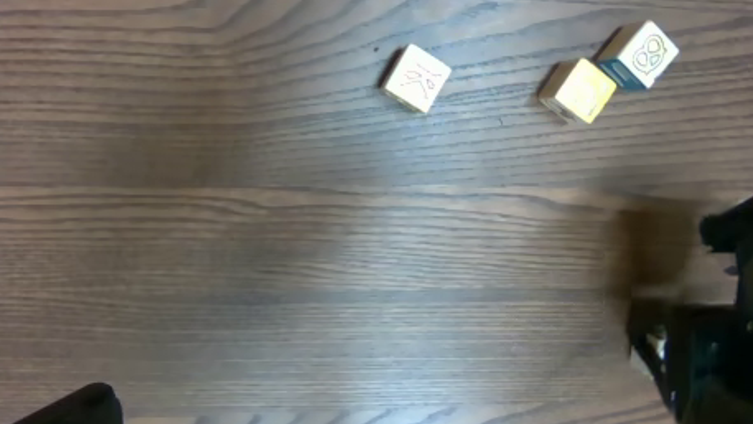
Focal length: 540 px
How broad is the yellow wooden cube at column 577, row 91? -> 3.7cm
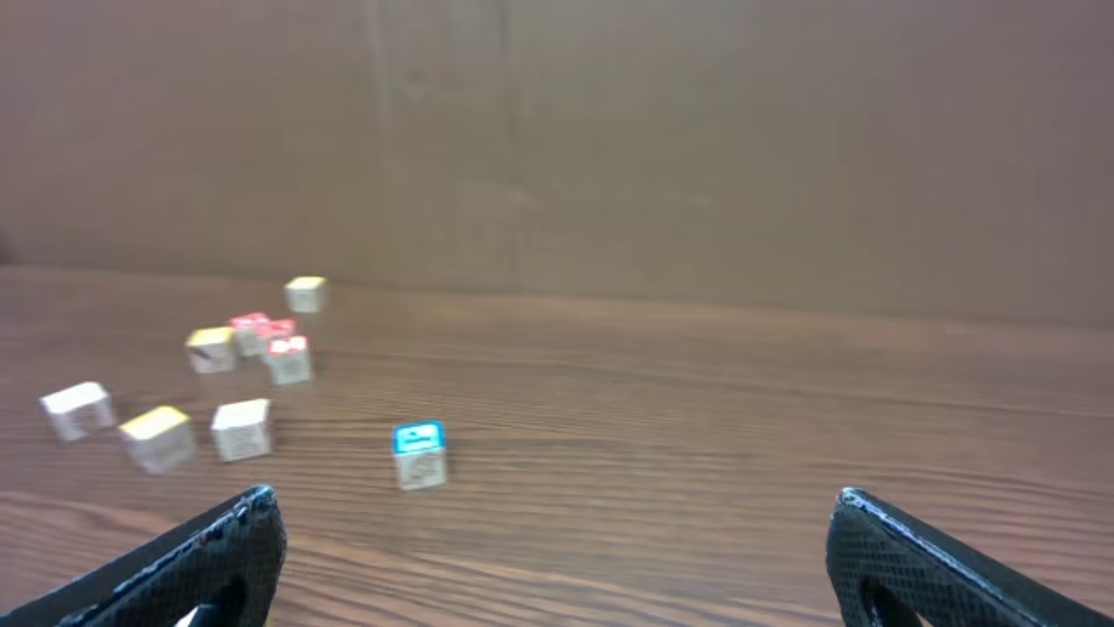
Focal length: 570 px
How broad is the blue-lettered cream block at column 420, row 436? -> 3.0cm
